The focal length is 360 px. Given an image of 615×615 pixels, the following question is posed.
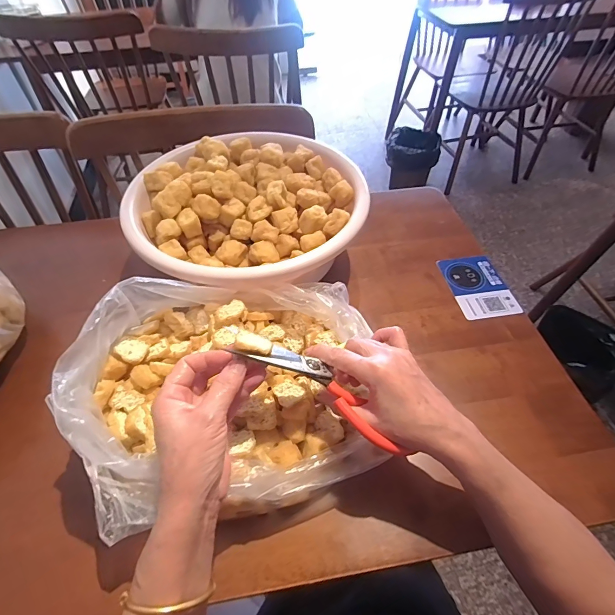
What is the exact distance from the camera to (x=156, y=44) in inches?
43.15

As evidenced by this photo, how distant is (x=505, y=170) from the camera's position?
92.85 inches

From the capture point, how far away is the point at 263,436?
375 millimetres

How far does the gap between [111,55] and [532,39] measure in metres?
1.83

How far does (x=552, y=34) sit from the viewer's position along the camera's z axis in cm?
168.2

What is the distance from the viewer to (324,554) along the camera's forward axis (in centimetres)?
34.9

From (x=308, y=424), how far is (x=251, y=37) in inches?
46.23

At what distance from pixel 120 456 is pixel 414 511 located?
0.29 metres

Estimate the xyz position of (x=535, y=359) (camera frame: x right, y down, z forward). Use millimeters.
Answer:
(303, 69, 482)

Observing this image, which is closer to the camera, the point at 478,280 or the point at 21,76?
the point at 478,280

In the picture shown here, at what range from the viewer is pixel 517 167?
2228 mm

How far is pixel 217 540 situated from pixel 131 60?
5.066ft

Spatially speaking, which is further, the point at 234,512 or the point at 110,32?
the point at 110,32

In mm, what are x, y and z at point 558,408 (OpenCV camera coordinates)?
(304, 122, 439)

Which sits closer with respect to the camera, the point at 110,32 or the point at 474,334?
the point at 474,334

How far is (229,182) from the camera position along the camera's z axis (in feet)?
1.68

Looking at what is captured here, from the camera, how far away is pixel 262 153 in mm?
557

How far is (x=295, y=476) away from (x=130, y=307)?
0.784 feet

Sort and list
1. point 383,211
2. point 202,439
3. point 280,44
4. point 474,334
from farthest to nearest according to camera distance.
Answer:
point 280,44
point 383,211
point 474,334
point 202,439

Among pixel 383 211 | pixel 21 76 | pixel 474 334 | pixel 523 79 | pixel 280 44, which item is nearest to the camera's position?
pixel 474 334

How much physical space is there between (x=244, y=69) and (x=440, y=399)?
119.0 centimetres

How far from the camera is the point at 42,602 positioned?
1.122 ft

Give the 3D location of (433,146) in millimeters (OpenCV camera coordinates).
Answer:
(687, -875, 1969)
